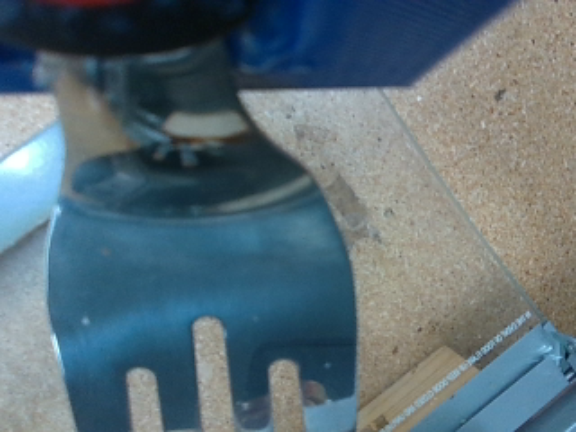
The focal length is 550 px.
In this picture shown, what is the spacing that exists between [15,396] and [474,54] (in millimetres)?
252

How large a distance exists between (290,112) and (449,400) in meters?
0.133

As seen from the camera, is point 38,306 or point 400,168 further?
point 400,168

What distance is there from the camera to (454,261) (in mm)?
262

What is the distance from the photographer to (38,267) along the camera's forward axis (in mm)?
231

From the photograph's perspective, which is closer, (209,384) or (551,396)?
(551,396)

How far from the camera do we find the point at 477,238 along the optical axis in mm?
263

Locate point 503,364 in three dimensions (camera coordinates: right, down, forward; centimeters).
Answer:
(7.4, 5.4, 19.8)

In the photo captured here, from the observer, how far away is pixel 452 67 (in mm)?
256

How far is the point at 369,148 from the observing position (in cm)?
25.1

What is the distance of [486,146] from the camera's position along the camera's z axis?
0.858 ft

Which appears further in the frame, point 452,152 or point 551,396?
point 452,152

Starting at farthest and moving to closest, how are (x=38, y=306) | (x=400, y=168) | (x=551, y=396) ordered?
(x=400, y=168), (x=38, y=306), (x=551, y=396)

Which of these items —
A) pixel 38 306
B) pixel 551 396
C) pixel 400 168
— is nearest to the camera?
pixel 551 396

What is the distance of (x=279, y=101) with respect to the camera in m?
0.243

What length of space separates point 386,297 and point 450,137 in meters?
0.081

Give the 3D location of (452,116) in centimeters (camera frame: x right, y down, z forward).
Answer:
(7.3, -4.5, 25.7)

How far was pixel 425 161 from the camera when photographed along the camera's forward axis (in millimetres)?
256

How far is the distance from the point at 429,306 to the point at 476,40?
12.6cm

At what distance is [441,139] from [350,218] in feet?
0.187

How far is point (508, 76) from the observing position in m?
0.260

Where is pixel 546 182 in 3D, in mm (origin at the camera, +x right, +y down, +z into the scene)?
(121, -15, 268)

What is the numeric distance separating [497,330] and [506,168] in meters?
0.078
